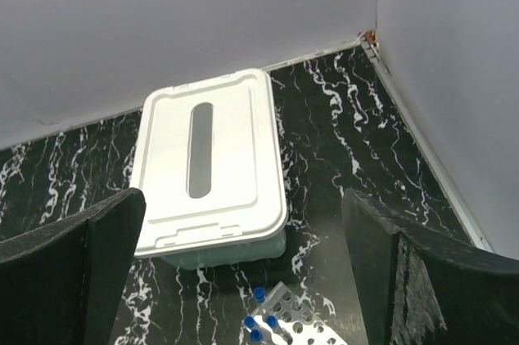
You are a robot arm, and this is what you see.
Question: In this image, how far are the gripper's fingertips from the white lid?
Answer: About 0.361 meters

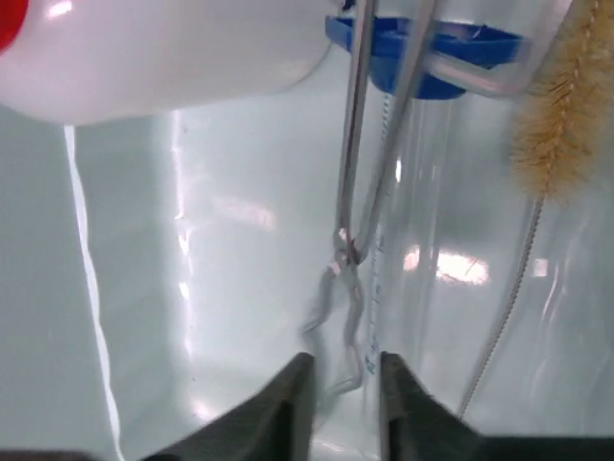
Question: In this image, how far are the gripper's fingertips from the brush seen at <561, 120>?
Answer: About 0.101 meters

